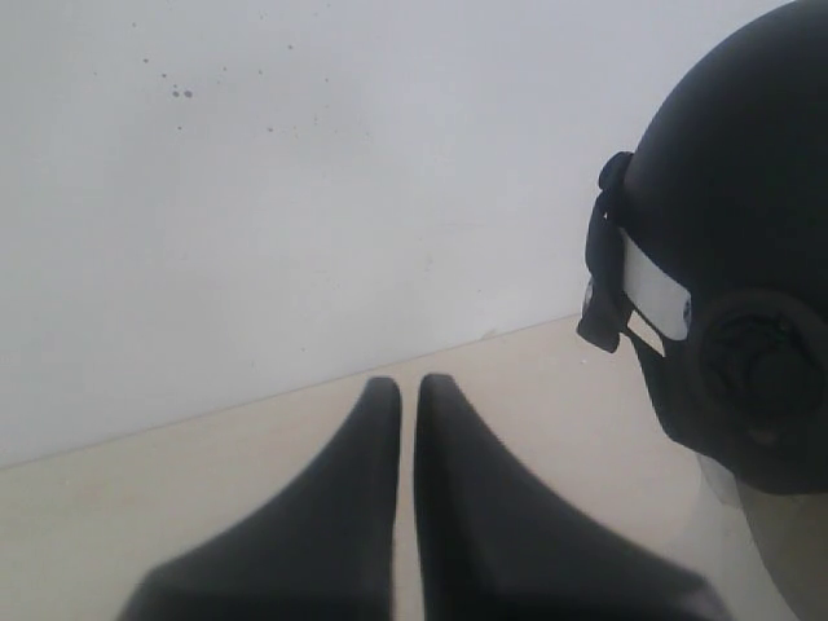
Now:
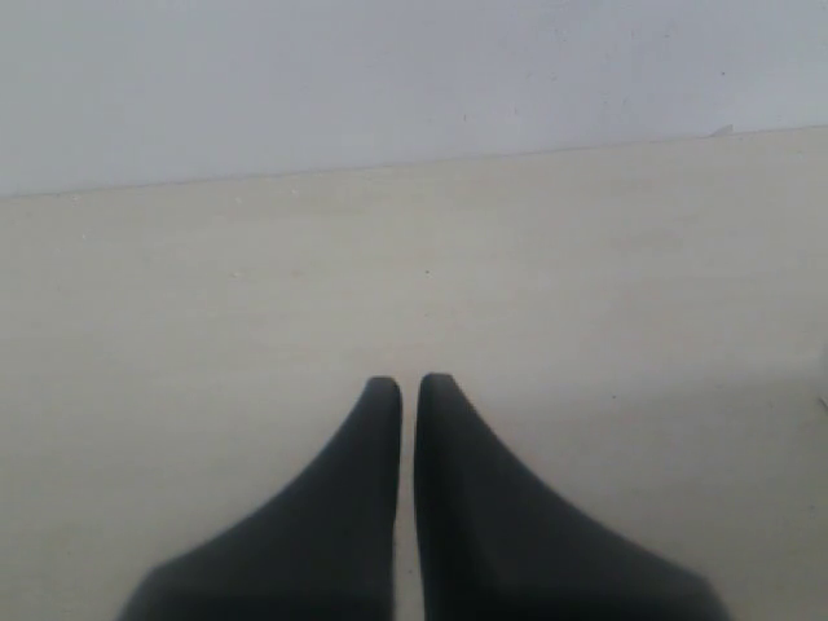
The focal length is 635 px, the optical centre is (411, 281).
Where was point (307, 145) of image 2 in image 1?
[88, 425]
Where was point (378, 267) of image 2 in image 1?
hidden
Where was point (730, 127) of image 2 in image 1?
[499, 332]
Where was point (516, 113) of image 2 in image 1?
[310, 354]
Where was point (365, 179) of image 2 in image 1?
[160, 451]
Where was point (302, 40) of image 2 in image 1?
[70, 332]
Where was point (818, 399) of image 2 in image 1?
out of view
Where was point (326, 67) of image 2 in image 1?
[102, 351]
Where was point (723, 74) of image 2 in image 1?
[485, 293]
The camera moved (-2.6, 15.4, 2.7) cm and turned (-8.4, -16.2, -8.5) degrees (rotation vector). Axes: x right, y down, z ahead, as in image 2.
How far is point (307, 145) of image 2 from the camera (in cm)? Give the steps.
In image 1: (88, 425)
Lens distortion: small
Without the rotation = (88, 425) rotated by (8.4, 16.2, 8.5) degrees = (285, 289)
Shift in y = 289 - 145 = 144 px
Pixels from centre = 289 - 281 = 8 px
Depth = (focal length · move down - pixels from centre · move ahead) / shift = (635 · 15.4 - 8 · 2.7) / 144 = (9779 - 21.6) / 144 = 9757.4 / 144 = 67.8 cm
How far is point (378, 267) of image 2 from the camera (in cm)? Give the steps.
In image 1: hidden, so can't triangulate
Estimated depth ≈ 52.1 cm
